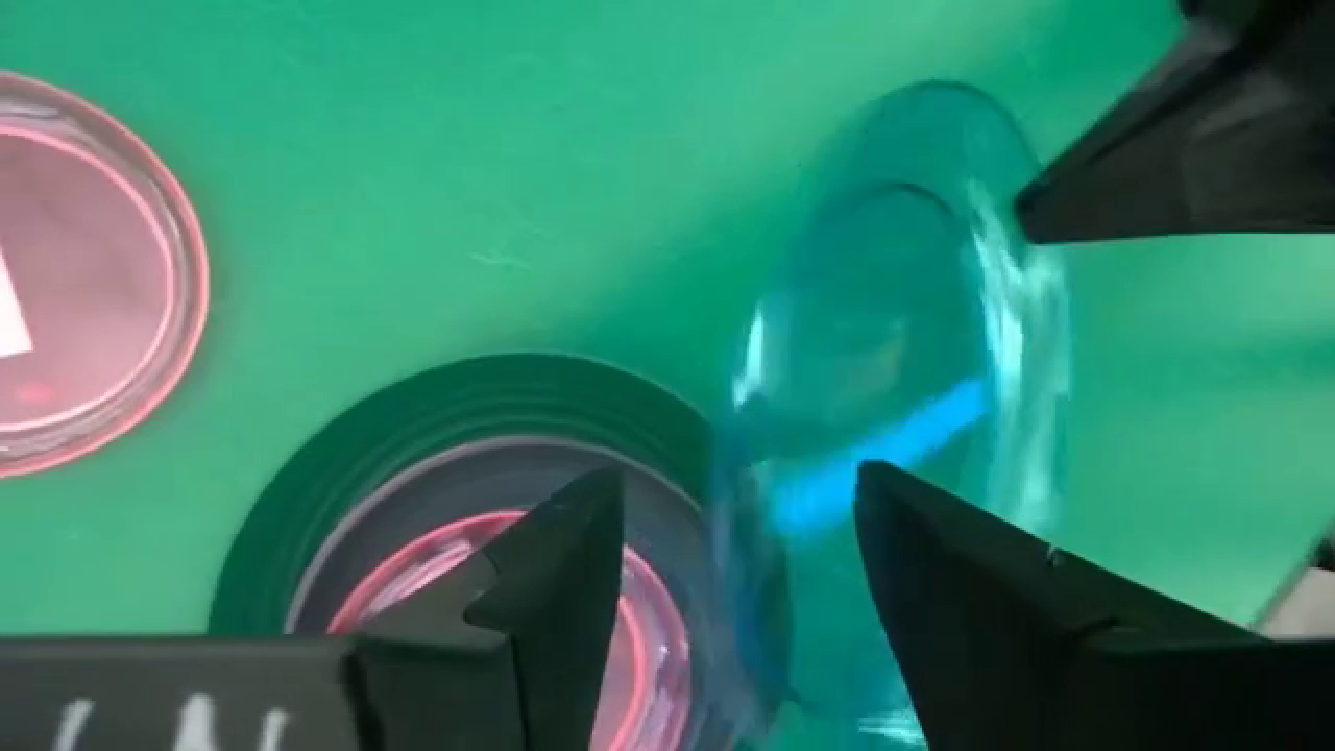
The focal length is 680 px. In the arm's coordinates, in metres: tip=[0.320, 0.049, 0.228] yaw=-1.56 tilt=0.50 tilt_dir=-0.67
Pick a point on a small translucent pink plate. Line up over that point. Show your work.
Small translucent pink plate: at (84, 274)
Where the gripper would land: (555, 443)
Gap right in the image ≈ -0.184 m
Gap up in the image ≈ 0.070 m
Image right, in the arm's axes = (cos(yaw), sin(yaw)) = (cos(-1.56), sin(-1.56)) = (0.011, -1.000)
Image up, in the arm's axes = (-sin(yaw), cos(yaw)) = (1.000, 0.011)
Move = gap right · image right + gap up · image up = -0.184 · (0.011, -1.000) + 0.070 · (1.000, 0.011) = (0.068, 0.185) m
Target = tip + move = (0.320, 0.049) + (0.068, 0.185) = (0.388, 0.234) m
Length of the move = √(0.068² + 0.185²) = 0.197 m
Lined up to begin with (within 0.02 m)? 0.197 ≥ 0.02, so no
